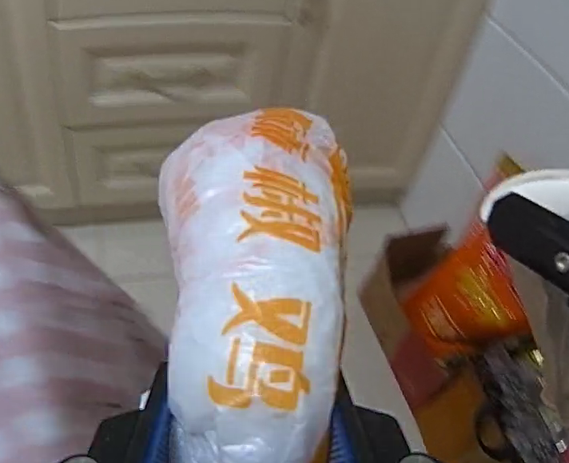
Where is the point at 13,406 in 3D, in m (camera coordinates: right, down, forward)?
(-0.099, 0.064, 0.153)

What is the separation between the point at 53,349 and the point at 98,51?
0.722m

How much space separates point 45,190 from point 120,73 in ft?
1.100

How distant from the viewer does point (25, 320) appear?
17.9 cm

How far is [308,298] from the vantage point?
0.335ft

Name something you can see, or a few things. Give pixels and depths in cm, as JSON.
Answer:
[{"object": "white plastic bag", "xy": [261, 309], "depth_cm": 9.8}]

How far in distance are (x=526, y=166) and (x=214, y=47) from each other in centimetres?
61.4

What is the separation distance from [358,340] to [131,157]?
615 millimetres

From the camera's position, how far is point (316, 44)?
0.871 metres

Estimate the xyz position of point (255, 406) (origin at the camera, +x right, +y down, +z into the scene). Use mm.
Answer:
(-5, 33, 88)

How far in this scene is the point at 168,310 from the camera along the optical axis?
3.277 ft

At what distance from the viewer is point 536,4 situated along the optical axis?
29.47 inches

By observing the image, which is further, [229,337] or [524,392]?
[524,392]

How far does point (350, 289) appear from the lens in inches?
44.23

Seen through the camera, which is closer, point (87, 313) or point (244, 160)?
point (244, 160)

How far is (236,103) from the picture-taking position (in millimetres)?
935

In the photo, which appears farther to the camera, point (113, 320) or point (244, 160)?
point (113, 320)

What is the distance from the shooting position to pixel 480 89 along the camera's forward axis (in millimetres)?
947
